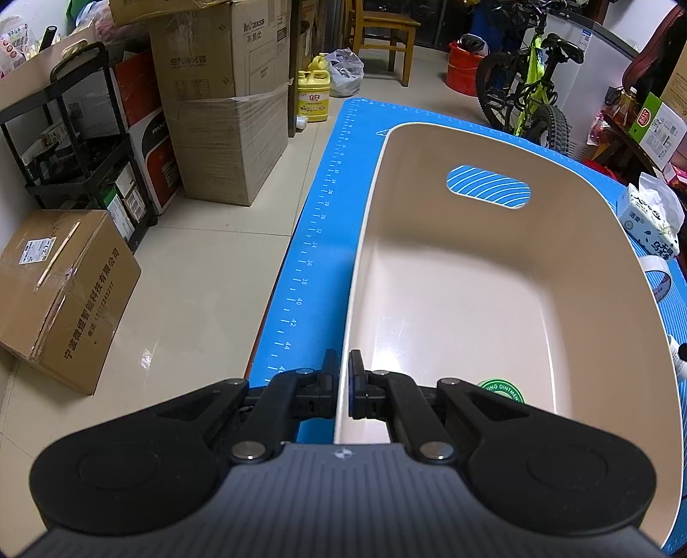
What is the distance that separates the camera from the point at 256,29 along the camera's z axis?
1.921 ft

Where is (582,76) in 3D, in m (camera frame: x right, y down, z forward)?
(1.019, -0.879, 0.869)

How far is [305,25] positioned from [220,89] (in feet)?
2.343

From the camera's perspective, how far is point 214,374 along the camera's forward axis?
0.650 m

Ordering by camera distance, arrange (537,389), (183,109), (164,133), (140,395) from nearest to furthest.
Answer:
(537,389) → (140,395) → (183,109) → (164,133)

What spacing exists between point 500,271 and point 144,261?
89.7 cm

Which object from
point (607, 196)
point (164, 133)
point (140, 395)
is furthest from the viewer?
point (164, 133)

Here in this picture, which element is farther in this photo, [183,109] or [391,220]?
[183,109]

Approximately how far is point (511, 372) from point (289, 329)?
18.4 centimetres

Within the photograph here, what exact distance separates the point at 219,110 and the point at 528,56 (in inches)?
46.59

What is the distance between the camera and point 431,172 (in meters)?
0.243

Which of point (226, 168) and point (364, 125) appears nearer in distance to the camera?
point (364, 125)

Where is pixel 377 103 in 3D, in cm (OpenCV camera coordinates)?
(5.4, -30.1, 48.3)

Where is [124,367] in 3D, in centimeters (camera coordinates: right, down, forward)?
(-53.4, 21.0, 61.9)

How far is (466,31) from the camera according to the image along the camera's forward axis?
211.7cm

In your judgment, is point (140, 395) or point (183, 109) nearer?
point (140, 395)

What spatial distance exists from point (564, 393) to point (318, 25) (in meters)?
1.799

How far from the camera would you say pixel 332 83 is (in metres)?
1.395

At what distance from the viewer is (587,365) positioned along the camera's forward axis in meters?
0.196

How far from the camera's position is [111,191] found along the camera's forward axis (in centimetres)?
64.9

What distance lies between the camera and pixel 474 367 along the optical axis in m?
0.230

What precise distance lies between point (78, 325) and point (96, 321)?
67 mm

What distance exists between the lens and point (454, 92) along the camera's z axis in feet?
5.747
